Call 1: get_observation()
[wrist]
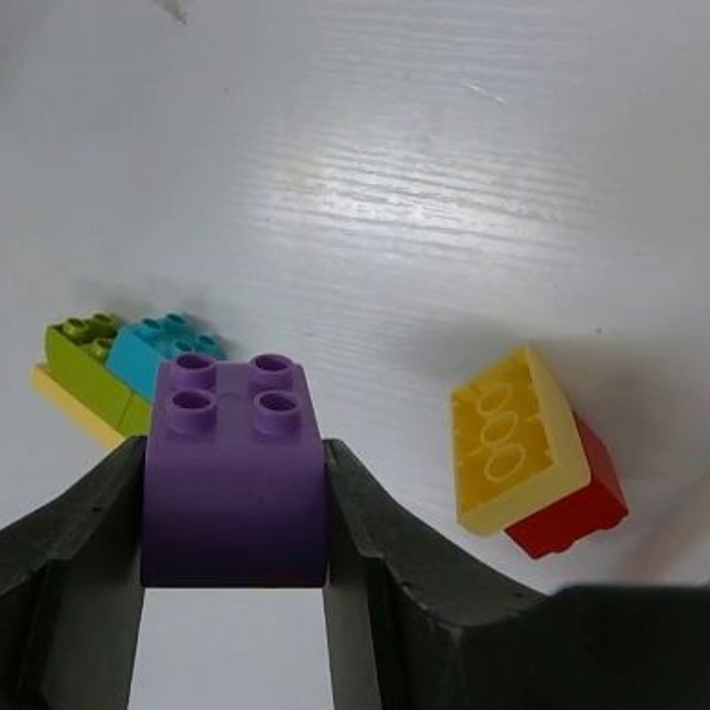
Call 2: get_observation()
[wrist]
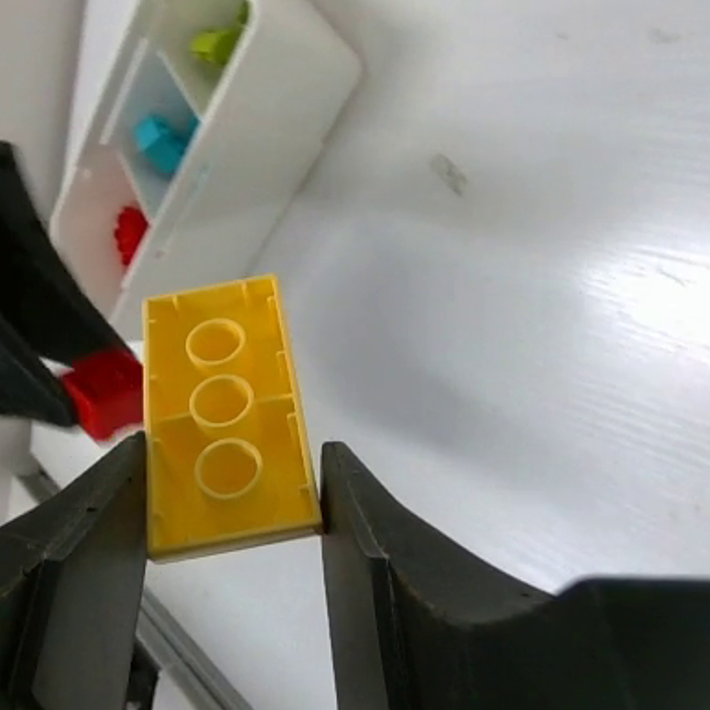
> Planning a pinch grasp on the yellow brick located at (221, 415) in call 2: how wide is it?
I'd estimate 0.03 m.
